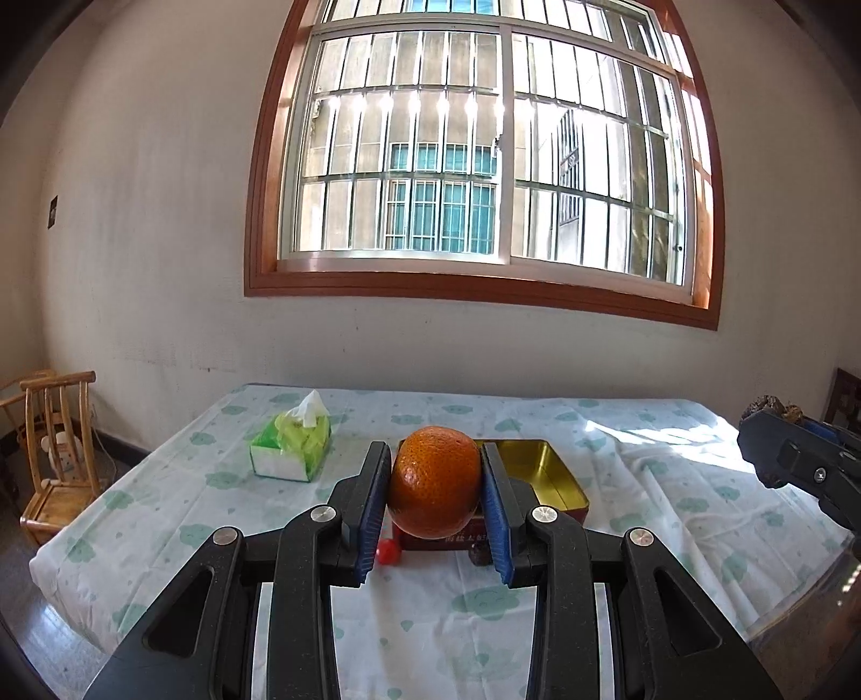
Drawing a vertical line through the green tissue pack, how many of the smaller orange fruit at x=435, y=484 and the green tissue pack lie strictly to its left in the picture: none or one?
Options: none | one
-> none
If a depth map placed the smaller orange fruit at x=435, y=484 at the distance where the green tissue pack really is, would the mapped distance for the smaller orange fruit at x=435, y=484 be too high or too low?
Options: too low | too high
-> too high
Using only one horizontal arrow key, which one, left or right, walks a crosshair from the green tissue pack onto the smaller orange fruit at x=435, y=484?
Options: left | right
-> right
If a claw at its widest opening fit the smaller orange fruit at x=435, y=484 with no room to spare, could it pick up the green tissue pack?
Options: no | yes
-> no
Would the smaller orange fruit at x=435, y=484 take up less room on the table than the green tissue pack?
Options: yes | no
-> yes
